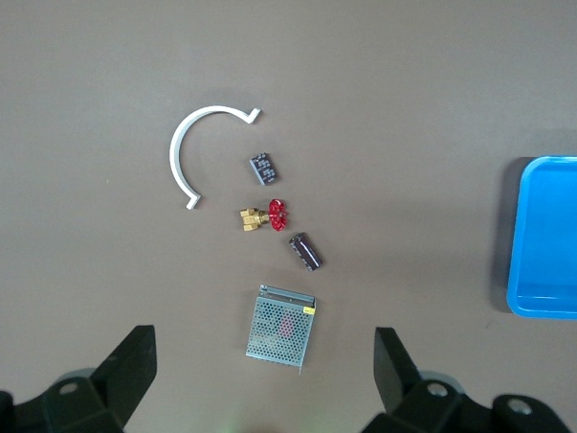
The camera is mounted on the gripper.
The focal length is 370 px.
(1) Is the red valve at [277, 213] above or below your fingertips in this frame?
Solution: In the frame, the red valve at [277, 213] is above the fingertips.
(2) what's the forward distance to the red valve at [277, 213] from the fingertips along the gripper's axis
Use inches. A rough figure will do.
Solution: That'd be 17 inches.
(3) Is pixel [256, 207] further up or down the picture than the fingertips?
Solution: In the picture, pixel [256, 207] appears further up.
